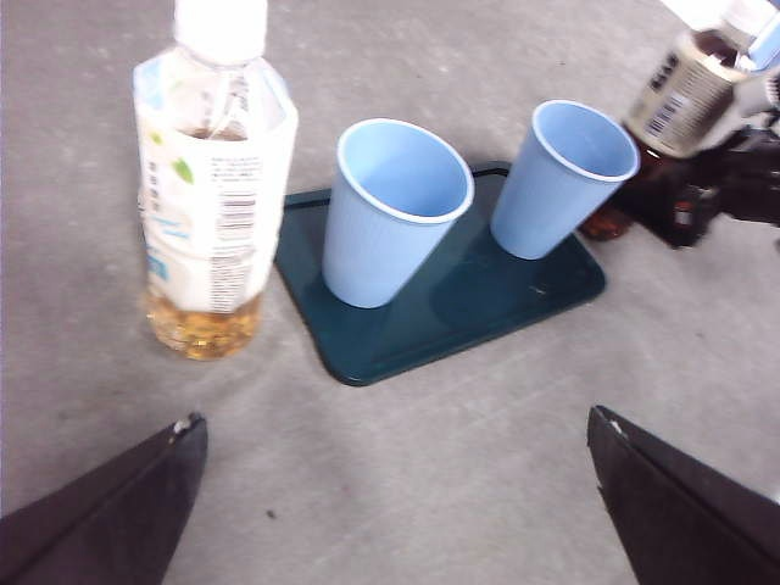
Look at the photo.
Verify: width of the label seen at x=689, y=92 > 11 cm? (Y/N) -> N.
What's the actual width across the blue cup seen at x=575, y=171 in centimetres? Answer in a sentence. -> The real width of the blue cup seen at x=575, y=171 is roughly 7.3 cm.
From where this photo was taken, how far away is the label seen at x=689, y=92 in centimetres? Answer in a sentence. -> As far as I can tell, the label seen at x=689, y=92 is 39.5 cm from the camera.
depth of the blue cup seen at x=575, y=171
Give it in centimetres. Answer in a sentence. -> The blue cup seen at x=575, y=171 lies at roughly 37.6 cm from the camera.
